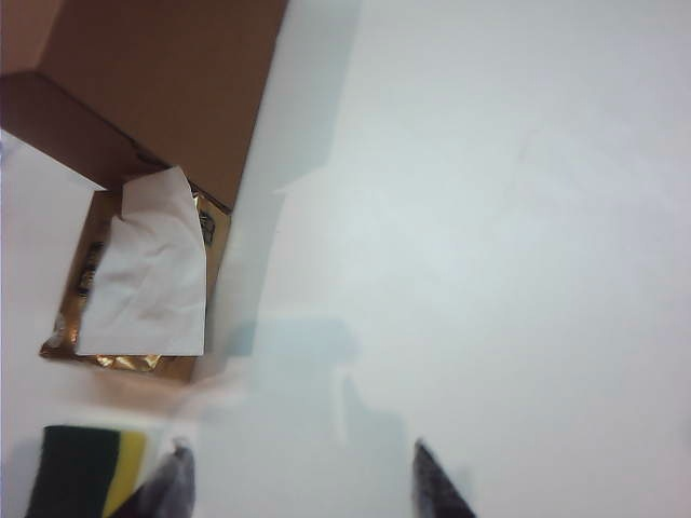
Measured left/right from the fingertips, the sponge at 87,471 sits 0.175 meters left.
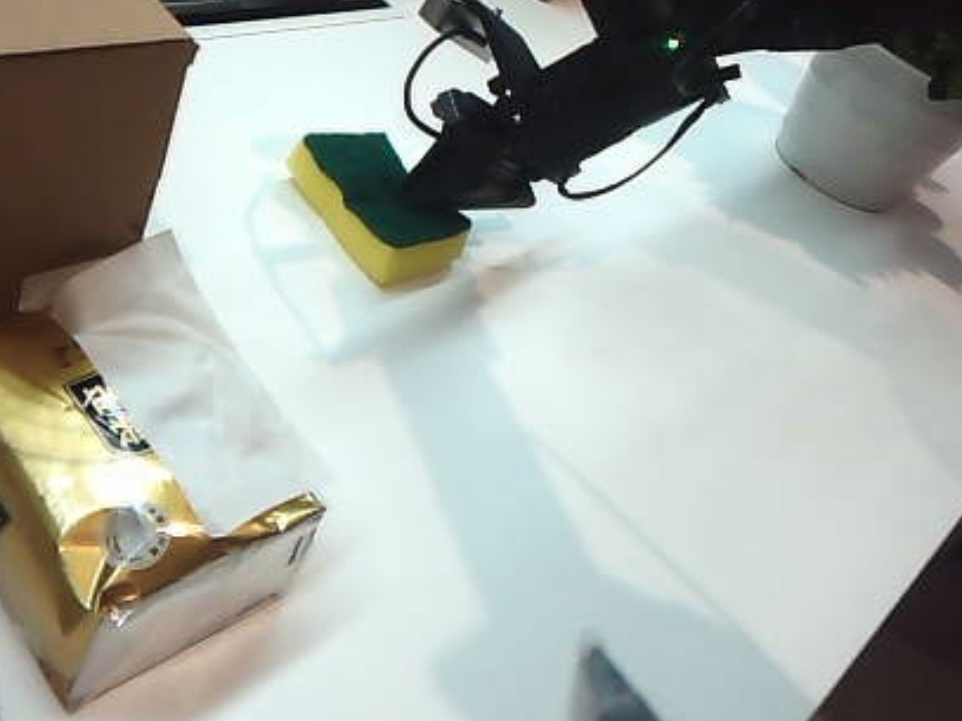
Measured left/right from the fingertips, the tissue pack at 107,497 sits 0.087 meters left.
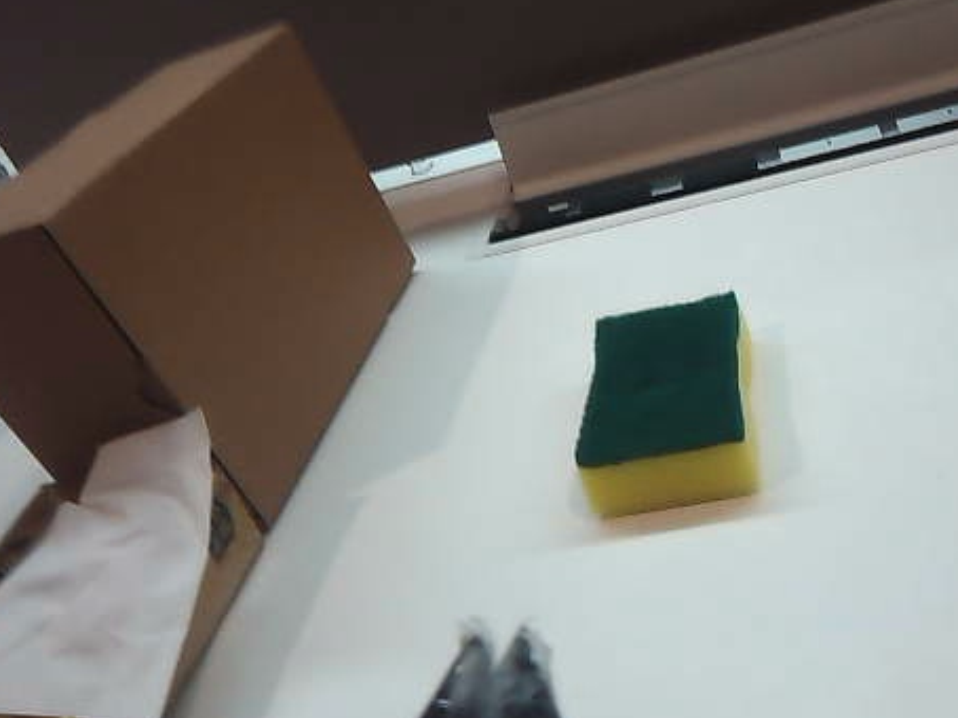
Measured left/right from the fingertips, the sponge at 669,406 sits 0.035 meters right.
